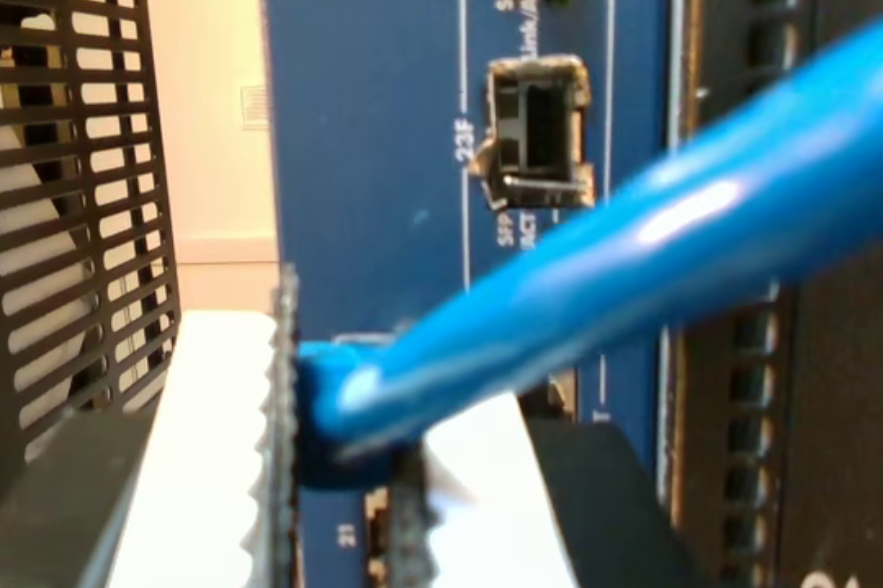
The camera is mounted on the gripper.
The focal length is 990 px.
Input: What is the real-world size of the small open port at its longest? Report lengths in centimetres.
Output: 1.6 cm
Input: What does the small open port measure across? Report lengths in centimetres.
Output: 1.1 cm
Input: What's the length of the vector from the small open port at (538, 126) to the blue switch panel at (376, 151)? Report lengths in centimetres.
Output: 1.8 cm
